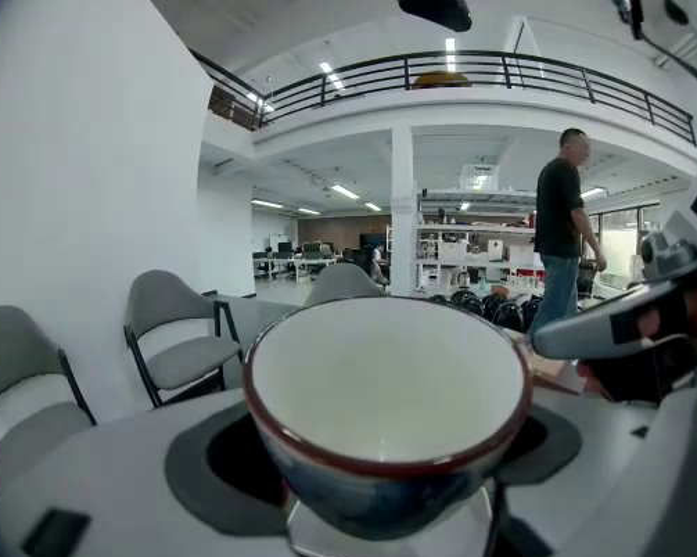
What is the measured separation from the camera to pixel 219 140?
2449 millimetres

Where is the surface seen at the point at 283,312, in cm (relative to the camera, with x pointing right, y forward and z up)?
(-102.4, 325.5, -52.8)

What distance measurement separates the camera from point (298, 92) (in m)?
2.777

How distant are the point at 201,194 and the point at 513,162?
19.113 ft

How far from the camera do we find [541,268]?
1749 mm

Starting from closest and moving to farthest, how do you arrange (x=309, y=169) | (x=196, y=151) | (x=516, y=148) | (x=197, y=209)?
(x=196, y=151)
(x=516, y=148)
(x=197, y=209)
(x=309, y=169)

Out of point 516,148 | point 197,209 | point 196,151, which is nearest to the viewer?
point 196,151

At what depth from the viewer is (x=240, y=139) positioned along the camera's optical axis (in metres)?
2.762

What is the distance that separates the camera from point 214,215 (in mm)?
3843

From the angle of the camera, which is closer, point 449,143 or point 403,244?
point 403,244

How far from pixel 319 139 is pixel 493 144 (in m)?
2.609

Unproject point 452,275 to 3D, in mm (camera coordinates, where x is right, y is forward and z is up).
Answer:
(1479, 2770, 51)

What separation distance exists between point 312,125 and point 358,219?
3.200 meters

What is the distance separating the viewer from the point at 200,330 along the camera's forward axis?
1.167m

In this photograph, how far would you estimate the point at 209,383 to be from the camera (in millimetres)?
1239

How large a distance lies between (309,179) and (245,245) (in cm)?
207.9

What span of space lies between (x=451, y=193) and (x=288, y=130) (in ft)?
7.950

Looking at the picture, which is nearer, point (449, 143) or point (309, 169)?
point (449, 143)

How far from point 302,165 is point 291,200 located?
5.705 ft

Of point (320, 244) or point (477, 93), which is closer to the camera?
point (477, 93)

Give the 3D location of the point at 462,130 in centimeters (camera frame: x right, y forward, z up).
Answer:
(130.9, 198.3, 179.3)

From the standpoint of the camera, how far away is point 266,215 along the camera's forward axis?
5.606 meters

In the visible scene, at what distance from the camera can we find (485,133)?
193.2cm
